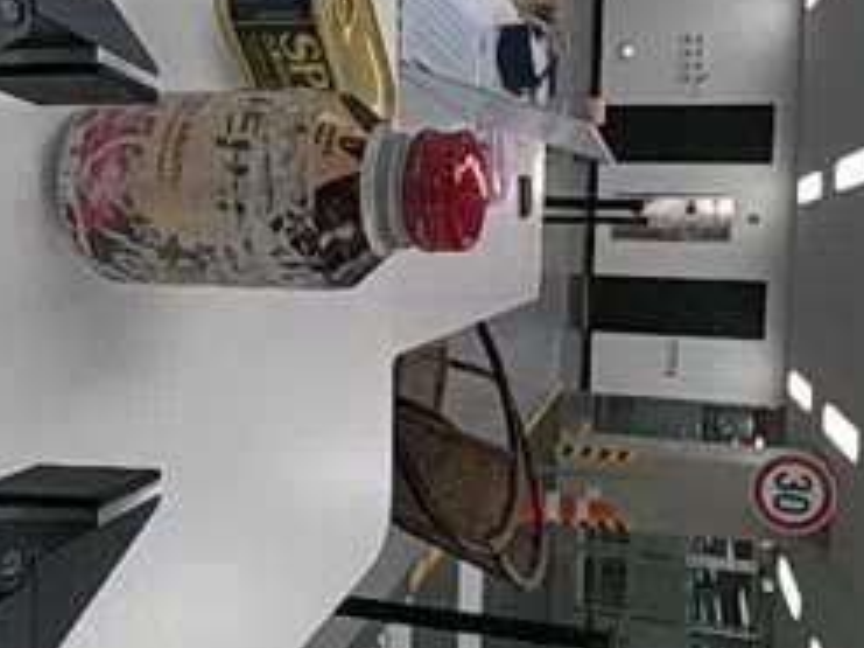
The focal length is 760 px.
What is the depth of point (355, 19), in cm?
35.4
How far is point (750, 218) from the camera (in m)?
7.97
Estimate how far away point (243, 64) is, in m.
0.34
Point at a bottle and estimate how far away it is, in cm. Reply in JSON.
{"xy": [243, 187], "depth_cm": 22.1}
